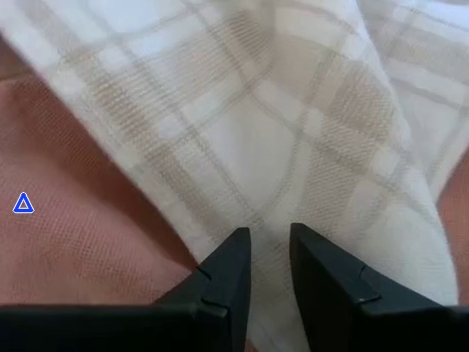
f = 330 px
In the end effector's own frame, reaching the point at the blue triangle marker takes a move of 7.8 cm to the left, 1.5 cm up and 0.2 cm back.
